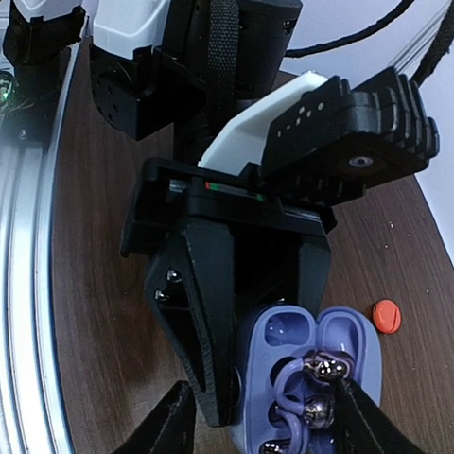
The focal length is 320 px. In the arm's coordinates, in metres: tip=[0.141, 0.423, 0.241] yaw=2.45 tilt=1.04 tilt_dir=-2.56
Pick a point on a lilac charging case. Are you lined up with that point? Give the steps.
Lilac charging case: at (279, 333)
Where the gripper would land if lowered vertically: (259, 397)
Gap right in the picture ≈ 0.007 m
Gap up in the picture ≈ 0.023 m
Picture right, in the arm's axes = (cos(yaw), sin(yaw)) = (cos(2.45), sin(2.45)) = (-0.770, 0.638)
Picture up, in the arm's axes = (-sin(yaw), cos(yaw)) = (-0.638, -0.770)
Move = gap right × picture right + gap up × picture up = 0.007 × (-0.770, 0.638) + 0.023 × (-0.638, -0.770) = (-0.020, -0.013) m
Target = tip + move = (0.141, 0.423) + (-0.020, -0.013) = (0.121, 0.410) m
Length of the move = √((-0.020)² + (-0.013)²) = 0.024 m
Lined up (within 0.02 m)? 0.024 ≥ 0.02, so no
